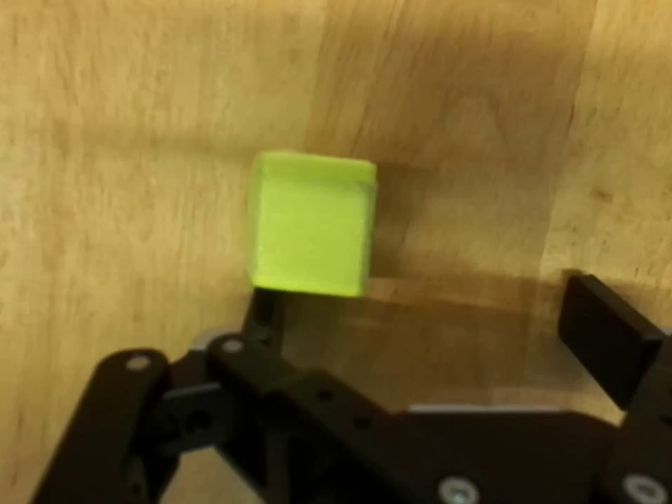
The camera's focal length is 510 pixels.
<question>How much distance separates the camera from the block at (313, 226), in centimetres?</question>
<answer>Maybe 12.6 cm.</answer>
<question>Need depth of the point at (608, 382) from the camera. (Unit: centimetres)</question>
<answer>Its depth is about 13.6 cm.</answer>
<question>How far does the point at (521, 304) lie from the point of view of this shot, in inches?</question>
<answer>Maybe 6.1 in.</answer>
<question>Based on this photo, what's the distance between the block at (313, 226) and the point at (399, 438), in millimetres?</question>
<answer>Straight line: 61 mm.</answer>
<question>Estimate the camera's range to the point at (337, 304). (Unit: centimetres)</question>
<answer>Depth: 15.5 cm.</answer>
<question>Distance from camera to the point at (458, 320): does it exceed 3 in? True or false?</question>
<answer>True</answer>
